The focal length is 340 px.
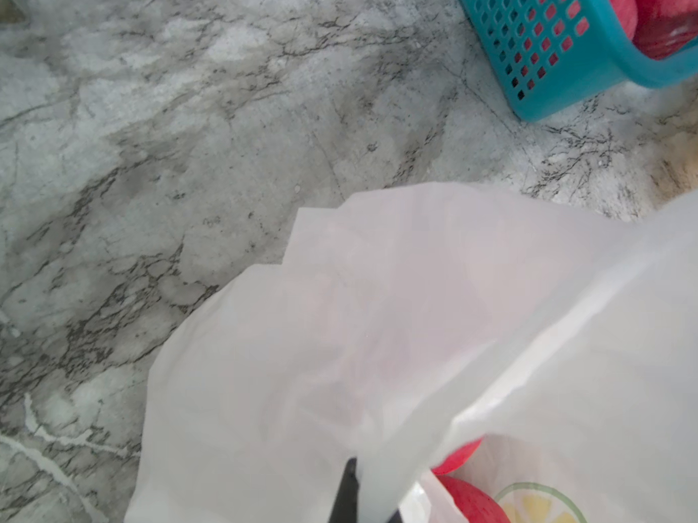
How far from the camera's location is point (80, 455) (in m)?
0.176

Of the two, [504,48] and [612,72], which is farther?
[504,48]

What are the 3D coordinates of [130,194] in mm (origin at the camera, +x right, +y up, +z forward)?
(-127, 36, 203)

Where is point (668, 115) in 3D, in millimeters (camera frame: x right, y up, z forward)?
(311, 133, 329)

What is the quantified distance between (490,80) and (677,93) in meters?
0.218

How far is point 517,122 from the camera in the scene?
0.281 meters

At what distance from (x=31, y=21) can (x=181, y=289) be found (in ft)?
0.546

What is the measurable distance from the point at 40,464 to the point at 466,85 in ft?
1.160

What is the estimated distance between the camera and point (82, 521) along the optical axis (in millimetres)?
171

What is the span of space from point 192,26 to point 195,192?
0.104 metres

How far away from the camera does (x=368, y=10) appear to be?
0.264 m

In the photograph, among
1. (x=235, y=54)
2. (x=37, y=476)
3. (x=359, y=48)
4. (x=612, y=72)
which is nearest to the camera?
(x=37, y=476)

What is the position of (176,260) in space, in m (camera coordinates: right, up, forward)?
(-0.101, 0.000, 0.203)

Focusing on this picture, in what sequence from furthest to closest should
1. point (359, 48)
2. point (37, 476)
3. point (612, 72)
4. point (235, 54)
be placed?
point (359, 48) > point (235, 54) > point (612, 72) > point (37, 476)

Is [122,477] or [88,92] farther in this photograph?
[88,92]

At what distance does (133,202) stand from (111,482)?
0.473 feet

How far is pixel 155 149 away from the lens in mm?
211

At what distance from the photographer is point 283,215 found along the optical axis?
222mm

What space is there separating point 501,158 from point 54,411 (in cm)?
32.7

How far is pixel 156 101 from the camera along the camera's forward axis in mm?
216

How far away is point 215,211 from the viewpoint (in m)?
0.213

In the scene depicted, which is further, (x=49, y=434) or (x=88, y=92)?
(x=88, y=92)

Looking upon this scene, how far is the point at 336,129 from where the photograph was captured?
0.241 metres
